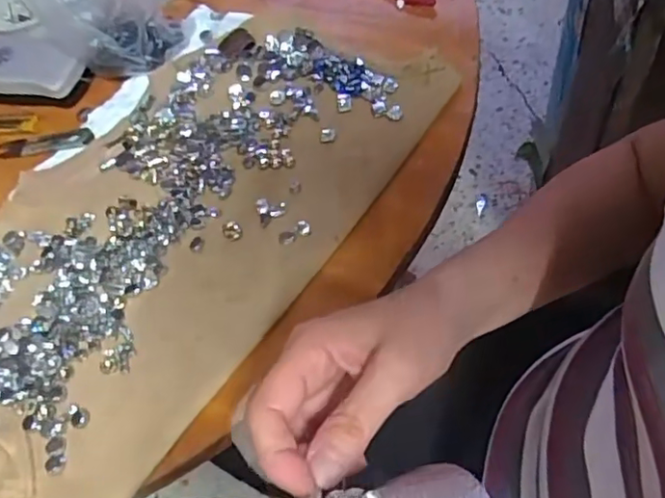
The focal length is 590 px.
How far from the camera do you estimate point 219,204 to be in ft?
1.620

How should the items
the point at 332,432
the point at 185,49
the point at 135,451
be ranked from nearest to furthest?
the point at 332,432
the point at 135,451
the point at 185,49

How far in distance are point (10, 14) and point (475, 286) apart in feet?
1.907

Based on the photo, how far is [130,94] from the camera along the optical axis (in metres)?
0.582

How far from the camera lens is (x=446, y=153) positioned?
0.495 meters

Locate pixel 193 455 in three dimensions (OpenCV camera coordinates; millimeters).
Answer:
(-90, 136, 397)

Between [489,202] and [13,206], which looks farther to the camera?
[489,202]

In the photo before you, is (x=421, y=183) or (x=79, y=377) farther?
(x=421, y=183)

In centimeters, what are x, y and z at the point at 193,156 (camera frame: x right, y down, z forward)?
(-11.6, -7.8, 51.8)

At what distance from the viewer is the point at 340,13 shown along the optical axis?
1.950 ft

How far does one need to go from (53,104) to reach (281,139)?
0.761ft

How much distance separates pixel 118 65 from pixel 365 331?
1.398 feet

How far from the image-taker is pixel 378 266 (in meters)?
0.446

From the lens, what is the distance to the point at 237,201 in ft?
1.614

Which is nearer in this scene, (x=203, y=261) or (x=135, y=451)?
(x=135, y=451)

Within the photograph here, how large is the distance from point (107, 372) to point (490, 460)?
27.4cm

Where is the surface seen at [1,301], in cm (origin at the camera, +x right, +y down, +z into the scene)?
(-25.0, 4.0, 47.5)

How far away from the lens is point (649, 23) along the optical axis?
1.931ft

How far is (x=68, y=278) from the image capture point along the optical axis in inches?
18.58

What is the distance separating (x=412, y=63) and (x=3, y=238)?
14.74 inches

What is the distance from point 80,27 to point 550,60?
1.302 m

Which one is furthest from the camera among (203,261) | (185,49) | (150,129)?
(185,49)

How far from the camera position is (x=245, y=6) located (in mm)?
616
